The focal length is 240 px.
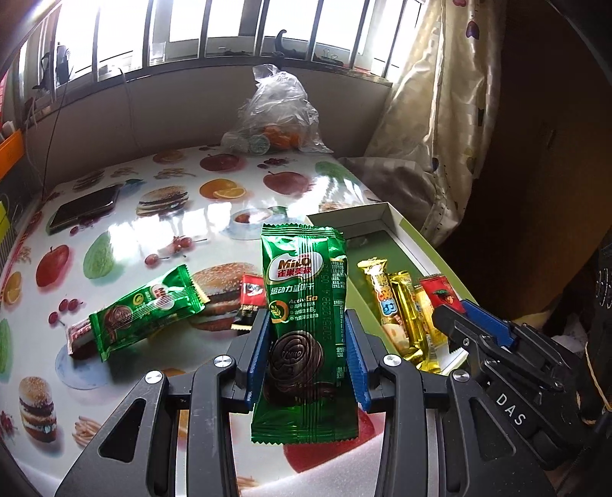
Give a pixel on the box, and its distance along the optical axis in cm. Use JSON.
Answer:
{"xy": [402, 229], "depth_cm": 33.2}

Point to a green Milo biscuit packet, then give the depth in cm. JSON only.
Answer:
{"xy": [304, 306], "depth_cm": 11.4}

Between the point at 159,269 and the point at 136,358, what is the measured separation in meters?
0.112

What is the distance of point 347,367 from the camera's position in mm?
102

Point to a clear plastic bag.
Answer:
(275,114)

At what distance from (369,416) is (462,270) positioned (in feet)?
3.003

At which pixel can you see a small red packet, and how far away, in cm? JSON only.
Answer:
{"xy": [251, 302], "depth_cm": 22.2}

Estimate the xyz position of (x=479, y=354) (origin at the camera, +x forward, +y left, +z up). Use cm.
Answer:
(9.3, -9.4, -5.3)

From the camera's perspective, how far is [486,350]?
0.092m

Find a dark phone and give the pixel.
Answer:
(84, 208)

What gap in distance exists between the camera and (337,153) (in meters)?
0.704

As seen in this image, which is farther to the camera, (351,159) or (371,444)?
(351,159)

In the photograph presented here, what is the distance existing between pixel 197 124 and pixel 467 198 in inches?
30.66

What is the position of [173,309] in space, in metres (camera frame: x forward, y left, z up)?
(0.183, 0.117, -0.047)

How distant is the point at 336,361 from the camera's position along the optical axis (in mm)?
103

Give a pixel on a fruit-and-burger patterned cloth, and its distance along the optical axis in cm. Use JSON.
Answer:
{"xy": [172, 214], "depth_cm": 30.9}

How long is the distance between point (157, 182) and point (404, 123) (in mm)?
705

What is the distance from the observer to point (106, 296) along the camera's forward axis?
202mm

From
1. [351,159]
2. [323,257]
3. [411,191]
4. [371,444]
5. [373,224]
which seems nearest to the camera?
[323,257]

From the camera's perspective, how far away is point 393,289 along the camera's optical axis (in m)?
0.253

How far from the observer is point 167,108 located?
15.86 inches

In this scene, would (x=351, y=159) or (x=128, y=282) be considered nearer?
(x=128, y=282)

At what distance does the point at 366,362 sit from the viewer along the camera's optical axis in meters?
0.077
